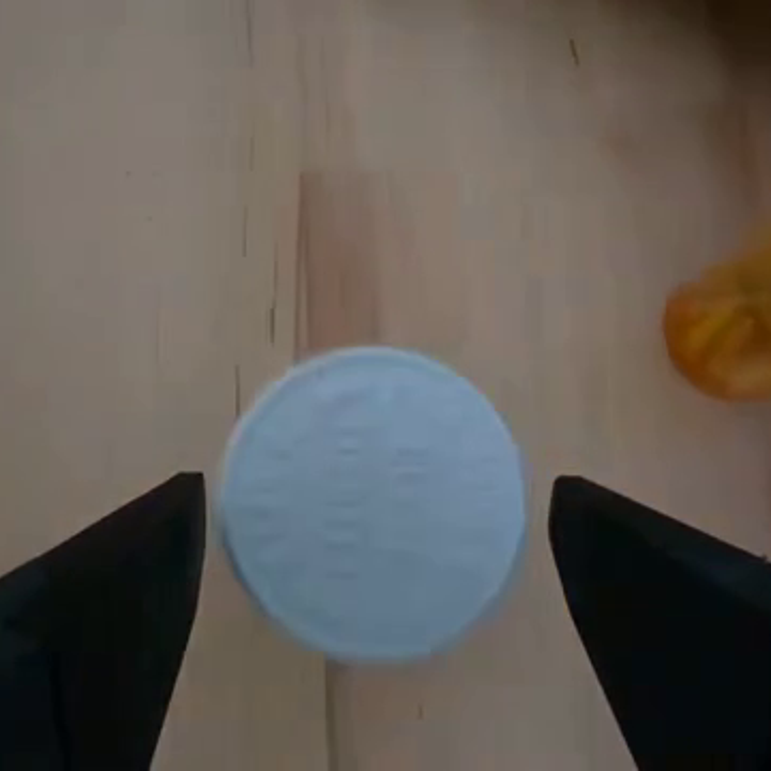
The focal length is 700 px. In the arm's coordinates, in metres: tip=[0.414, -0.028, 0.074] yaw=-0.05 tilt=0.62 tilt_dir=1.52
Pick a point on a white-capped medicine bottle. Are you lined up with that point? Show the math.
White-capped medicine bottle: pixel (371, 504)
Spot straight below the gripper: (391, 513)
Error right in the picture ≈ -0.004 m
Error up in the picture ≈ 0.000 m
Picture right, in the arm's axes = (cos(yaw), sin(yaw)) = (cos(-0.05), sin(-0.05)) = (0.999, -0.050)
Picture up, in the arm's axes = (-sin(yaw), cos(yaw)) = (0.050, 0.999)
Move = error right × picture right + error up × picture up = -0.004 × (0.999, -0.050) + 0.000 × (0.050, 0.999) = (-0.004, 0.000) m
New position = tip + move = (0.414, -0.028) + (-0.004, 0.000) = (0.410, -0.028) m
Distance to move = √((-0.004)² + 0.000²) = 0.004 m
Lined up (within 0.02 m)? 0.004 < 0.02, so yes
